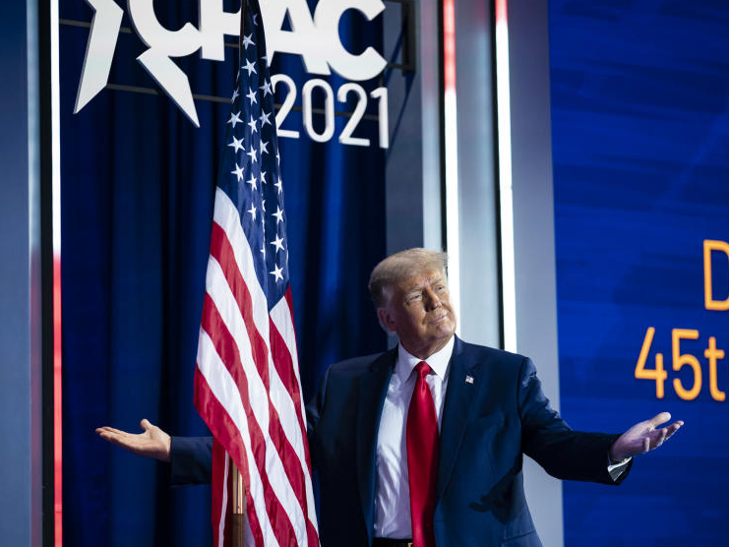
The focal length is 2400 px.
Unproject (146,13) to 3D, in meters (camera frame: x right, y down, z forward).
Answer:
(-0.64, -0.76, 6.99)

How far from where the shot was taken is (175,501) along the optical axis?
680 centimetres

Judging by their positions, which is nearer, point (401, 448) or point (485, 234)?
point (401, 448)

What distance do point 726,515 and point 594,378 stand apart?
26.5 inches

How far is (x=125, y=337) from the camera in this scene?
6823 mm

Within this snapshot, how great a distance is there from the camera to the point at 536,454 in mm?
5645

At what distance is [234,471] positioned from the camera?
18.1 ft

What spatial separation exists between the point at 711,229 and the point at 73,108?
2430 mm

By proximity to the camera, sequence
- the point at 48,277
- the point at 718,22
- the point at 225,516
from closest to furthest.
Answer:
1. the point at 225,516
2. the point at 48,277
3. the point at 718,22

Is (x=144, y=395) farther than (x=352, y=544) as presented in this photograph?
Yes

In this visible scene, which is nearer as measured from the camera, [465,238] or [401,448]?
[401,448]

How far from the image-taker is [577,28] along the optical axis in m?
8.03

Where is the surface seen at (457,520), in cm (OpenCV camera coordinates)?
(21, 57, 551)

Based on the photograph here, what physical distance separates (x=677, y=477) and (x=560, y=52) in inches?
57.2

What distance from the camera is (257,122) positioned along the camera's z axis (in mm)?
5864

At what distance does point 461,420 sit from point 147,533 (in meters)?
1.41

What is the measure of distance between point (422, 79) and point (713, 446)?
1591 mm

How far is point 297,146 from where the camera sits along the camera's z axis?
7.37 m

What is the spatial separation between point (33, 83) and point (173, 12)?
630 mm

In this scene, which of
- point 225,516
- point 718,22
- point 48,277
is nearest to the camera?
point 225,516

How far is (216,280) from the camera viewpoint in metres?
5.58

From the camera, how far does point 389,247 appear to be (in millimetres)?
7388

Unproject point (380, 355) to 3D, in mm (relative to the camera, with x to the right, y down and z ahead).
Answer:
(41, 214, 6238)
